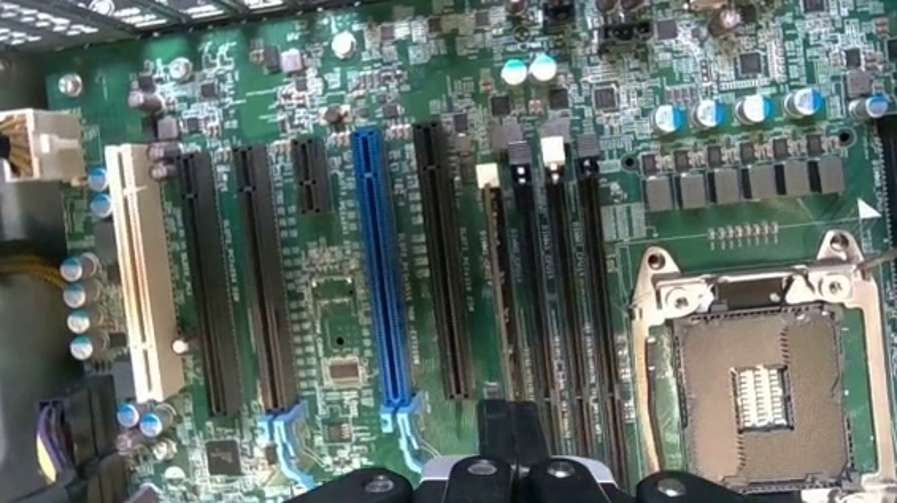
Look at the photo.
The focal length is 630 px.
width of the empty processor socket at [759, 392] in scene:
5 centimetres
